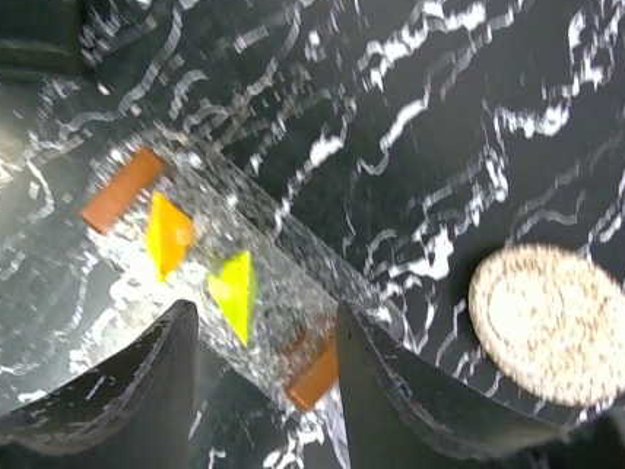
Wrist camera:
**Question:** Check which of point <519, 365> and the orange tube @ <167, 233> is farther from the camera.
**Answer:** Point <519, 365>, I'd say.

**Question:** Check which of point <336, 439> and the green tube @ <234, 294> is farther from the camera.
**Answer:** Point <336, 439>, I'd say.

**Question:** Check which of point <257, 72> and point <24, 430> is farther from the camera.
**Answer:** Point <257, 72>, I'd say.

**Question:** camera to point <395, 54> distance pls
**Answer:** Its depth is about 453 millimetres.

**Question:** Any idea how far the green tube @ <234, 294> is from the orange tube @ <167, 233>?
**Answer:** That's roughly 46 millimetres.

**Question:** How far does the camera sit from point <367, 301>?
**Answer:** Its depth is about 454 millimetres.

